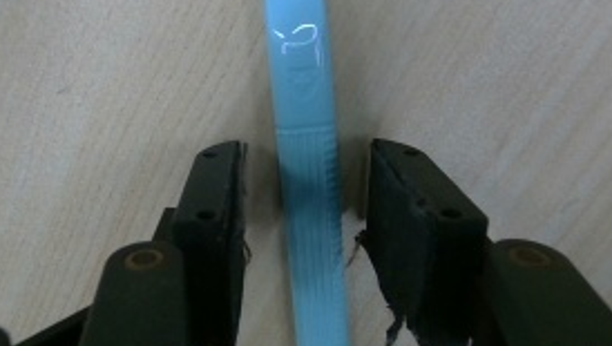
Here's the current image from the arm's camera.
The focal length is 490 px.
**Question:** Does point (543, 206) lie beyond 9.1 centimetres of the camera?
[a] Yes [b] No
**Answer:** [a] Yes

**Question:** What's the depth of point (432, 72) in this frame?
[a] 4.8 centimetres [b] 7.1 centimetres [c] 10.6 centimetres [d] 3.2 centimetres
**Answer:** [c] 10.6 centimetres

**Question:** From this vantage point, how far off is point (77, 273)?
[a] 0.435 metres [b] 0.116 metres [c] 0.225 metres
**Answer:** [b] 0.116 metres

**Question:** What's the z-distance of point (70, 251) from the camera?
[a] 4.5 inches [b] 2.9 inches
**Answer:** [a] 4.5 inches

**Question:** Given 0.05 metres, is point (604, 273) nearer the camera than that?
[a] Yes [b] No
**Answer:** [b] No

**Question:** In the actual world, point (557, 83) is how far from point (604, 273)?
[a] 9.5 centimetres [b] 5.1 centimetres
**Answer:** [b] 5.1 centimetres

